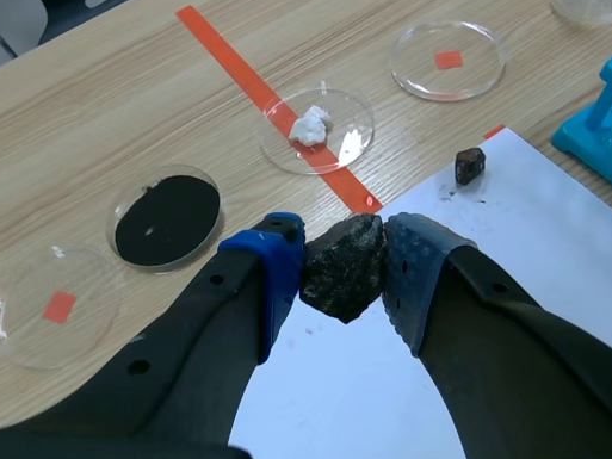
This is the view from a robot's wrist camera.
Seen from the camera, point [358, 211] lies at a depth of 0.333 m.
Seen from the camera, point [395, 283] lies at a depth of 0.137 m.
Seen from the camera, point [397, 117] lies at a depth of 0.368 m.
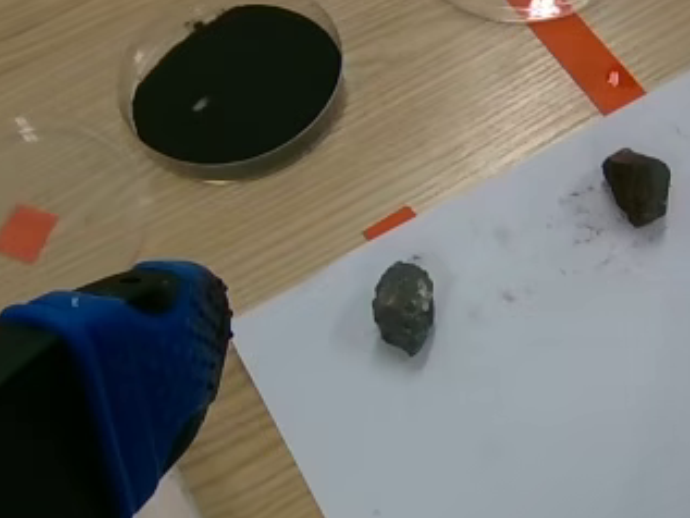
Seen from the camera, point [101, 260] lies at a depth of 0.321 m.
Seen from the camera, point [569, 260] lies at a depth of 0.290 m.
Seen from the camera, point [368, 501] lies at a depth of 0.265 m.
